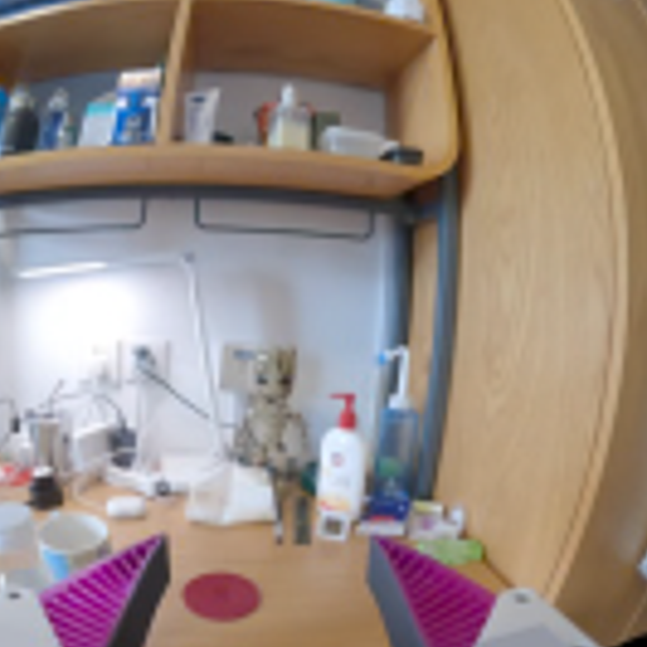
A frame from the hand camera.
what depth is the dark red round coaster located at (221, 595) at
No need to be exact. It's 40 centimetres away.
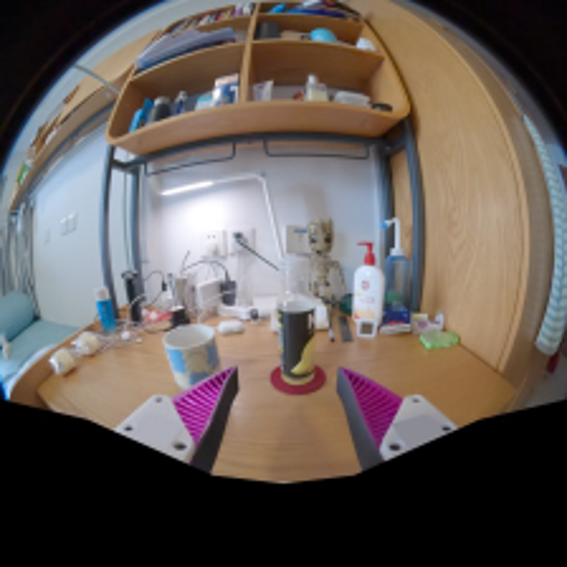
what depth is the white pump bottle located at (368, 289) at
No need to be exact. It's 48 centimetres away.
